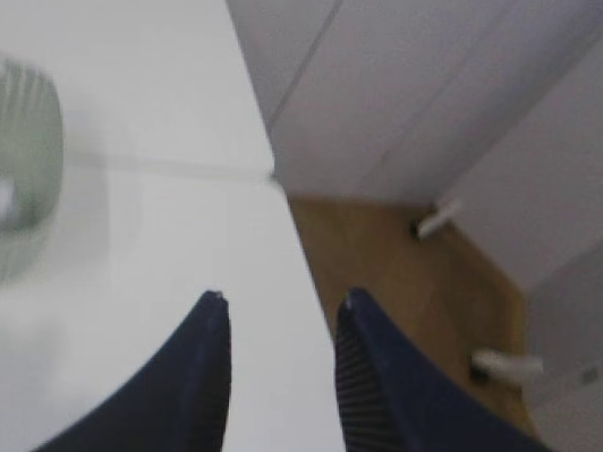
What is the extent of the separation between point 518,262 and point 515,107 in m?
0.438

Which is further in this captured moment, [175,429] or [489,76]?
[489,76]

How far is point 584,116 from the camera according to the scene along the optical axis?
1.316 meters

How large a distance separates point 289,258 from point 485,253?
126.5 centimetres

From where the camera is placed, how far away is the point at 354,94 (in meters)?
1.239

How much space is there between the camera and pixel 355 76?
3.884ft

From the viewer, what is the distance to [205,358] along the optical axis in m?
0.089

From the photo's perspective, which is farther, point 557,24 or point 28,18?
point 557,24

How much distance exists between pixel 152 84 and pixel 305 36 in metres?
0.522

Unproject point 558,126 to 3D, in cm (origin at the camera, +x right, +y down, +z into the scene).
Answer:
(62.8, -24.5, 137.5)

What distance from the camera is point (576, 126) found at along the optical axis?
133.8 centimetres

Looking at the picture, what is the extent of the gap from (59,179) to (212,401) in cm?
33.9

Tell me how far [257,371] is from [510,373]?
1.204m

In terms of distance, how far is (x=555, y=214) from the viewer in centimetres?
145.1

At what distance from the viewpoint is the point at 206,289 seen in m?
0.472

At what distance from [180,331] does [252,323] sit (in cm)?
37.7

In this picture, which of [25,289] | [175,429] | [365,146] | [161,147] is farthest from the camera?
[365,146]

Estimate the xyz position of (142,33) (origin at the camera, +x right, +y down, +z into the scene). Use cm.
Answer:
(-18.7, -22.6, 63.8)

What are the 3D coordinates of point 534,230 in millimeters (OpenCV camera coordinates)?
(620, 10, 1514)

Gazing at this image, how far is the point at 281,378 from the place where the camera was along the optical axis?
0.452 m

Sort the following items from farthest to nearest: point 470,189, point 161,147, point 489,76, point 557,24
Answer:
point 470,189, point 489,76, point 557,24, point 161,147

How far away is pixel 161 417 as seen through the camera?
2.91 inches
